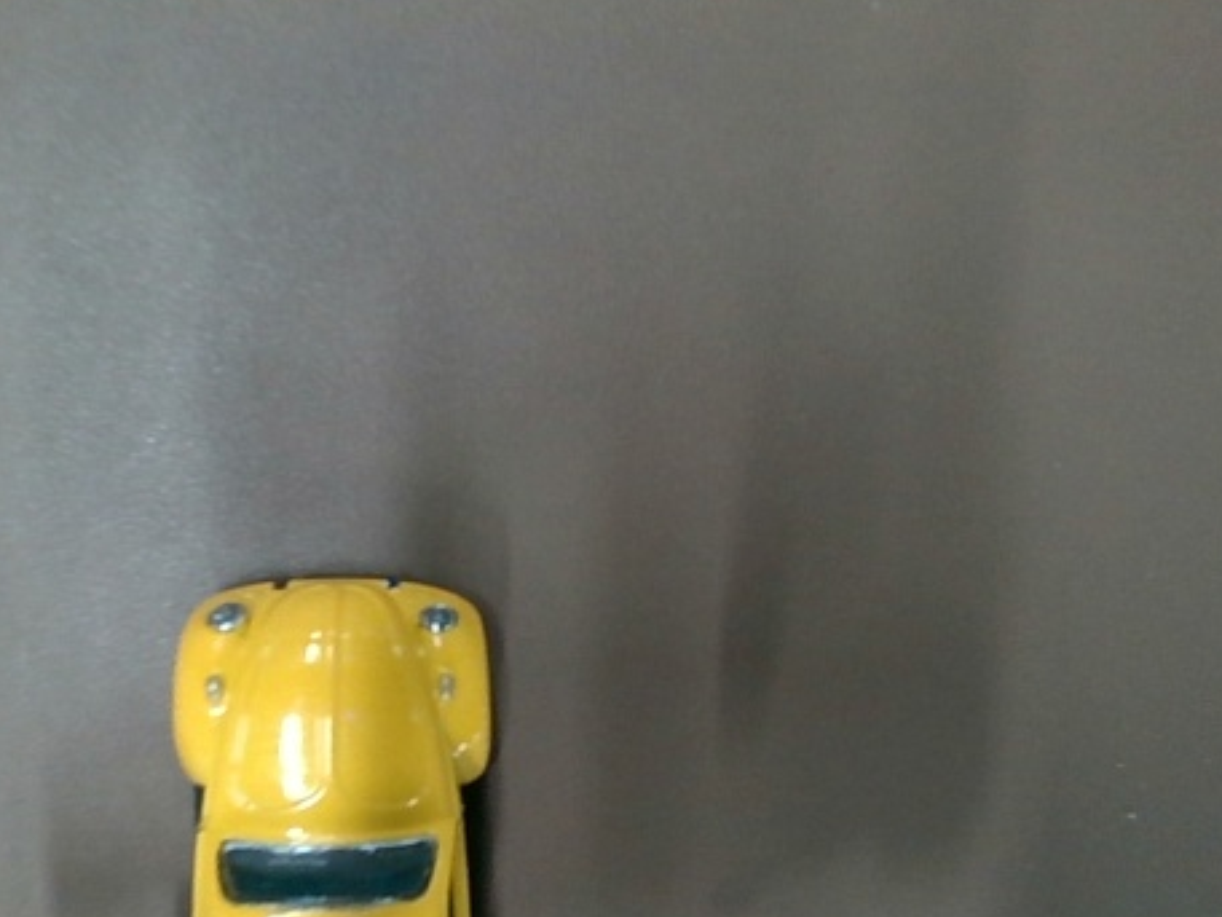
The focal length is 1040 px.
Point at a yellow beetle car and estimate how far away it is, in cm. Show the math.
Pixel: (330, 695)
Edge pixels: (194, 891), (467, 891)
Span in pixels = 467 - 194 = 273 px
Physical span ≈ 3.9 cm
Depth = focal length · physical span / span in pixels = 1040 · 3.9 / 273 = 14.9 cm
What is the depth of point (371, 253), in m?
0.166
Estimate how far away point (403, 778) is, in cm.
14.7
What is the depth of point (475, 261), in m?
0.167
